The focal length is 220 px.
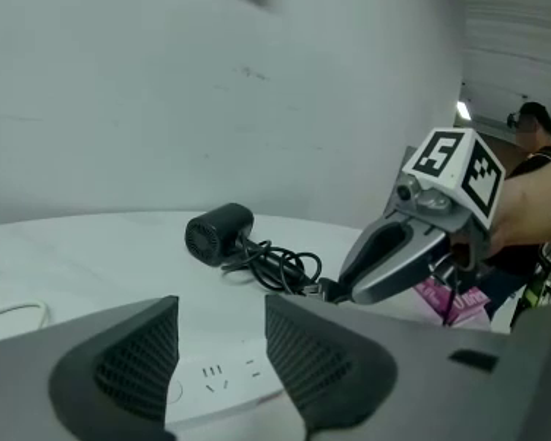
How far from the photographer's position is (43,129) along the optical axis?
0.208 meters

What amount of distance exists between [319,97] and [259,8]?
0.896ft

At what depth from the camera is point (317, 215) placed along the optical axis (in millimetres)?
777

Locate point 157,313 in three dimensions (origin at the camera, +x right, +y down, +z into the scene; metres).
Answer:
(-0.045, 0.039, 0.078)

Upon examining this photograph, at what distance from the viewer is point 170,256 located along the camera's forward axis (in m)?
0.313

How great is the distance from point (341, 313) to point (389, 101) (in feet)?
3.130

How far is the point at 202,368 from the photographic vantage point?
166 mm

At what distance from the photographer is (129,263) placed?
267 millimetres

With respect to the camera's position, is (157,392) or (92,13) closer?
(157,392)

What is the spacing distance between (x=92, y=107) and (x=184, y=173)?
0.714 ft

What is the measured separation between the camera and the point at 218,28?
313 millimetres

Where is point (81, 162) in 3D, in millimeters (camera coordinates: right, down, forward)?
(-333, -95, 277)

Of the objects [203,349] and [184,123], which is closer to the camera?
[203,349]

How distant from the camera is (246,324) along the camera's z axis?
10.16 inches

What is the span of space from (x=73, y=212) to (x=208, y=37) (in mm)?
428

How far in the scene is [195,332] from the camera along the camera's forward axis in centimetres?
22.4

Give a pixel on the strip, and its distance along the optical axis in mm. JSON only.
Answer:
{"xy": [218, 378], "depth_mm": 164}
